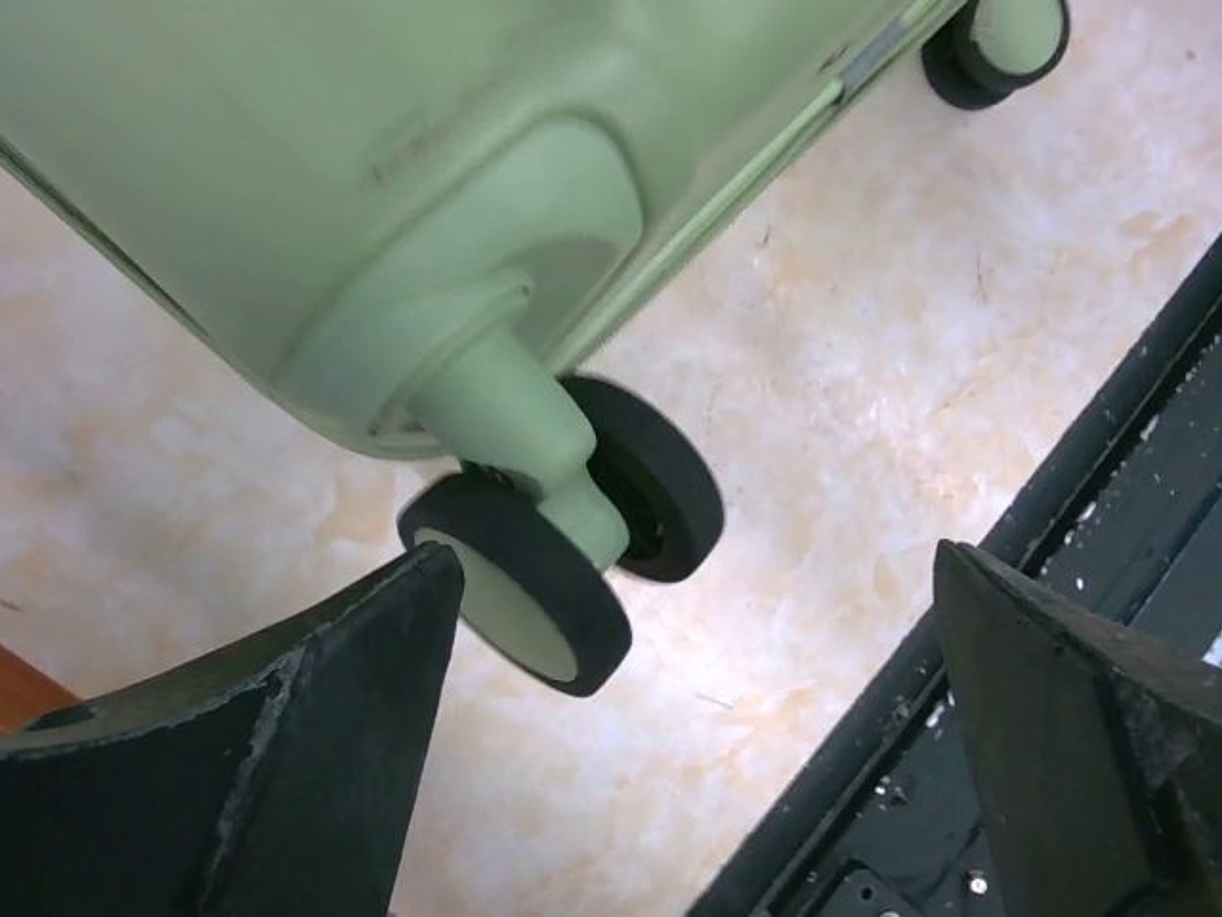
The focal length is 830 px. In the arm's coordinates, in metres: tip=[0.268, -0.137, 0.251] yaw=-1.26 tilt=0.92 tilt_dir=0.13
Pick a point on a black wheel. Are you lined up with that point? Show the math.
Black wheel: pixel (650, 472)
Where the gripper would land if lowered vertically: (651, 548)
Offset right in the image ≈ -0.004 m
Offset up in the image ≈ 0.017 m
Image right, in the arm's axes = (cos(yaw), sin(yaw)) = (cos(-1.26), sin(-1.26)) = (0.306, -0.952)
Image up, in the arm's axes = (-sin(yaw), cos(yaw)) = (0.952, 0.306)
Move = offset right · image right + offset up · image up = -0.004 · (0.306, -0.952) + 0.017 · (0.952, 0.306) = (0.015, 0.009) m
Goal = tip + move = (0.268, -0.137) + (0.015, 0.009) = (0.283, -0.128) m
Distance to move = √(0.015² + 0.009²) = 0.017 m
Lined up (within 0.02 m)? 0.017 < 0.02, so yes
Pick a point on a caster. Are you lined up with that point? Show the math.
Caster: pixel (993, 48)
Where the gripper would land if lowered vertically: (651, 548)
Offset right in the image ≈ 0.193 m
Offset up in the image ≈ 0.224 m
Image right, in the arm's axes = (cos(yaw), sin(yaw)) = (cos(-1.26), sin(-1.26)) = (0.306, -0.952)
Image up, in the arm's axes = (-sin(yaw), cos(yaw)) = (0.952, 0.306)
Move = offset right · image right + offset up · image up = 0.193 · (0.306, -0.952) + 0.224 · (0.952, 0.306) = (0.272, -0.115) m
Goal = tip + move = (0.268, -0.137) + (0.272, -0.115) = (0.540, -0.252) m
Distance to move = √(0.272² + (-0.115)²) = 0.295 m
Lined up (within 0.02 m)? 0.295 ≥ 0.02, so no
